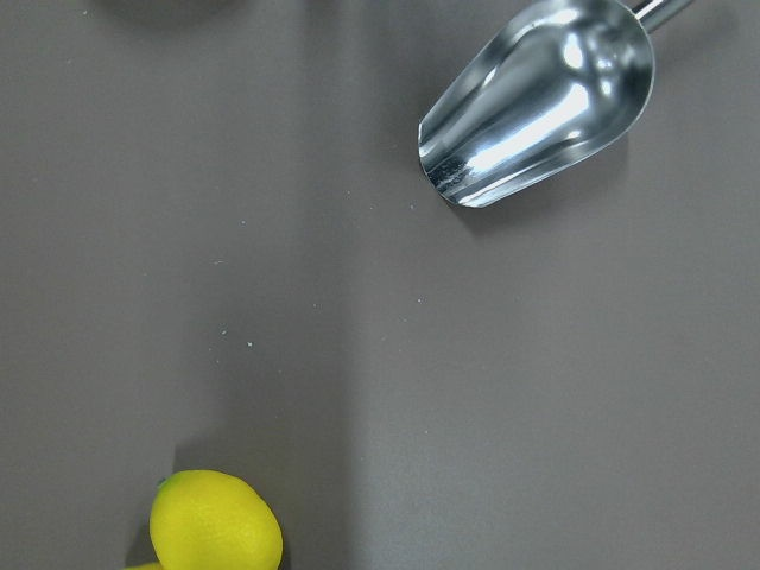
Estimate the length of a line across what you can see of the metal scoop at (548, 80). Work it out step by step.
Actual size: about 9.6 cm
Endpoints: (500, 32), (611, 143)
Size in the image = sqrt((611 - 500)^2 + (143 - 32)^2) = 157 px
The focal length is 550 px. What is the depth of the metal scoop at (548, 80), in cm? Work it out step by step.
Depth = focal length * actual size / size in the image = 550 * 9.6 / 157 = 33.6 cm
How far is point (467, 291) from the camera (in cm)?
36.5
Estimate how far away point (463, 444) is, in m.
0.36
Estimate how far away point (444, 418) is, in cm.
36.3
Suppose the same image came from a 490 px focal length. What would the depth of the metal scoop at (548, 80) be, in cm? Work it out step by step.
Depth = focal length * actual size / size in the image = 490 * 9.6 / 157 = 30.0 cm
